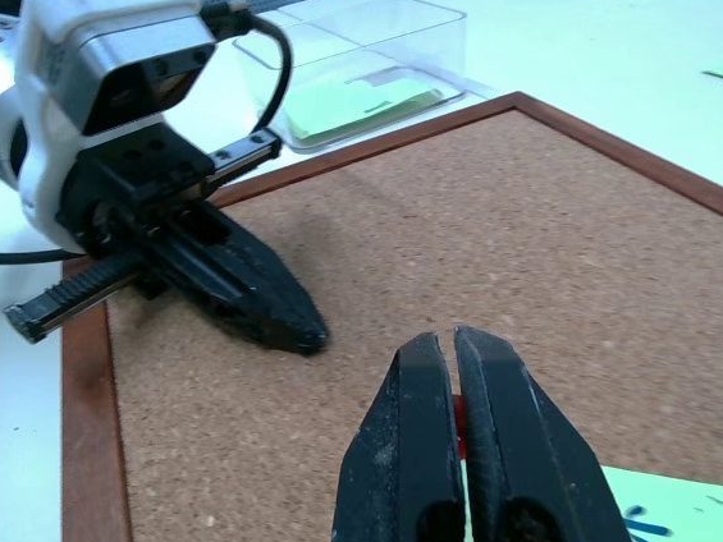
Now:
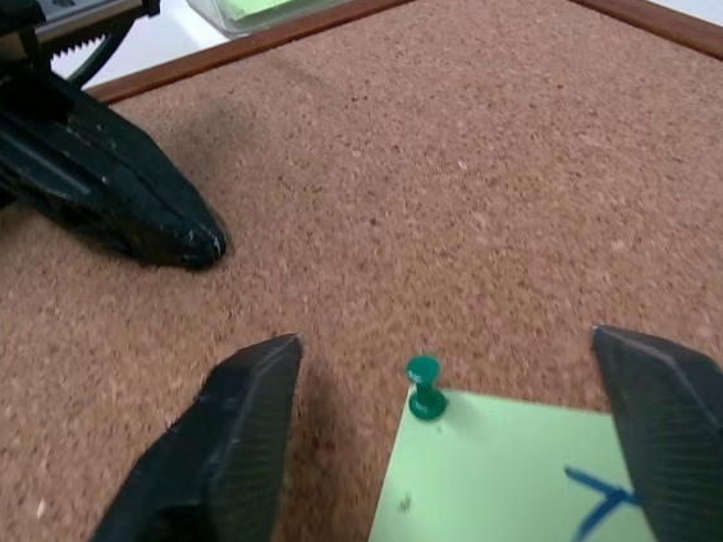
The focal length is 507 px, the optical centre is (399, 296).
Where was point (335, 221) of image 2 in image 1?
[400, 318]
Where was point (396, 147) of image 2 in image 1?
[441, 259]
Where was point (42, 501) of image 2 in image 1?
[211, 516]
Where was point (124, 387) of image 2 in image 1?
[257, 438]
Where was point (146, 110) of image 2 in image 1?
[240, 218]
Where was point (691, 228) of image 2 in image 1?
[660, 332]
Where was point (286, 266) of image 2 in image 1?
[366, 351]
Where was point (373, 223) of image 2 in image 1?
[428, 320]
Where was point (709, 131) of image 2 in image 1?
[675, 256]
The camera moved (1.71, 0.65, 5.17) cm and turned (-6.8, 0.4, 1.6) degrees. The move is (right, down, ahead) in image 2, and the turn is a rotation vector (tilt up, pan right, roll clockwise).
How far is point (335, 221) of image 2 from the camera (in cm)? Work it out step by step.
Match in image 1: (400, 318)
Lens distortion: small
Corrected for the turn = (400, 318) rotated by (6.8, -0.4, -1.6) degrees = (396, 258)
Disparity in x = 396 - 335 = 61 px
Pixels from centre = 396 - 399 = -3 px
Depth = (focal length * move right - pixels from centre * move ahead) / disparity = (507 * 1.71 - (-3) * 5.17) / 61 = (866.97 - (-15.51)) / 61 = 882.48 / 61 = 14.5 cm
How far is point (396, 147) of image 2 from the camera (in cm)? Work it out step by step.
Match in image 1: (441, 259)
Lens distortion: small
Corrected for the turn = (441, 259) rotated by (6.8, -0.4, -1.6) degrees = (436, 197)
Disparity in y = 197 - 147 = 50 px
Pixels from centre = 197 - 296 = -99 px
Depth = (focal length * move down - pixels from centre * move ahead) / disparity = (507 * 0.65 - (-99) * 5.17) / 50 = (329.55 - (-511.83)) / 50 = 841.38 / 50 = 16.8 cm
